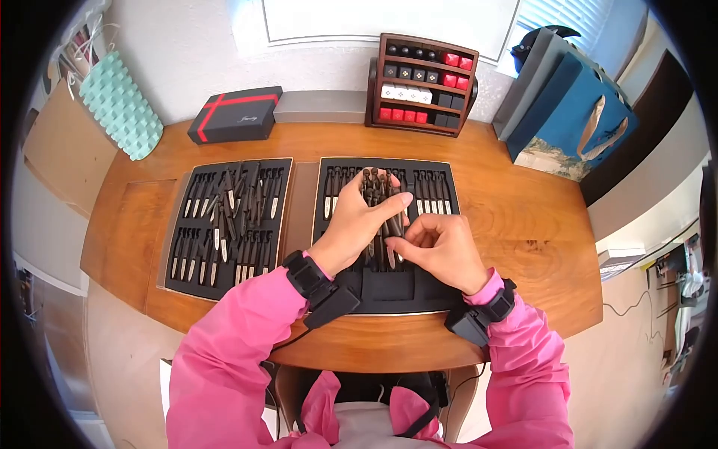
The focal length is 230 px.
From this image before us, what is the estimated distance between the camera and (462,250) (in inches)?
9.59

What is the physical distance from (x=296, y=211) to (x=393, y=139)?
0.737 ft

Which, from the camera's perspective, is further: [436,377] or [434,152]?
[436,377]

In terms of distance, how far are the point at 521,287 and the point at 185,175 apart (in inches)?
26.55

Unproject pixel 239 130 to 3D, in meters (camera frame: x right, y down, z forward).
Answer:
(-0.241, -0.168, 0.371)

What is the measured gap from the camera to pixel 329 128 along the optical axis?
426 mm

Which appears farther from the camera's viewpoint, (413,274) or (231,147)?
(231,147)

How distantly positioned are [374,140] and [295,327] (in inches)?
13.54

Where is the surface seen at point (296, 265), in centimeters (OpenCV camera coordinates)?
(-7.3, 5.0, 23.3)

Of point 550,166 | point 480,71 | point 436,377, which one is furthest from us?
point 436,377

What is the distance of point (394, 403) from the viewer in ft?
1.13

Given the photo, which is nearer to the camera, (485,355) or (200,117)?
(485,355)

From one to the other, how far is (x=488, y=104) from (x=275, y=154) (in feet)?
1.52

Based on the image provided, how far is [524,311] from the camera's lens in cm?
23.4

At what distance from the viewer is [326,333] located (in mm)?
277

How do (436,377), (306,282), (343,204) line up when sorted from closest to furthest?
(306,282), (343,204), (436,377)

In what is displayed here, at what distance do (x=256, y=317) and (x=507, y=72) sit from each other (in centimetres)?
61.2

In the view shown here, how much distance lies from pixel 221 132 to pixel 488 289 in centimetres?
52.3

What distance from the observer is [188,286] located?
26.8 centimetres

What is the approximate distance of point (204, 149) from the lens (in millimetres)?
398

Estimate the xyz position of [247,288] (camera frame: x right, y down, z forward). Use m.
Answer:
(-0.134, 0.079, 0.229)

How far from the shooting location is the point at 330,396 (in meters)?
0.34

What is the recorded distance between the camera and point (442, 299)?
0.29 meters
